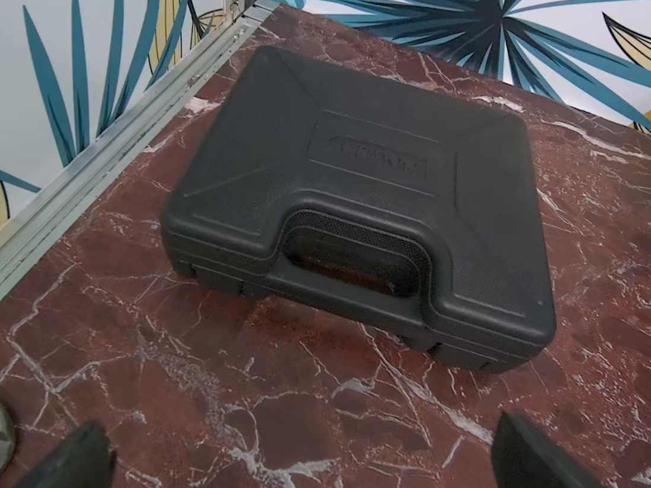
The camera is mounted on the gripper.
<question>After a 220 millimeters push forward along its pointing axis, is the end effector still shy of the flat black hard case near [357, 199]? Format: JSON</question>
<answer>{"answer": false}</answer>
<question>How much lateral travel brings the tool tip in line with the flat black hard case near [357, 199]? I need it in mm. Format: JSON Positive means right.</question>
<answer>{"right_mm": 33}</answer>
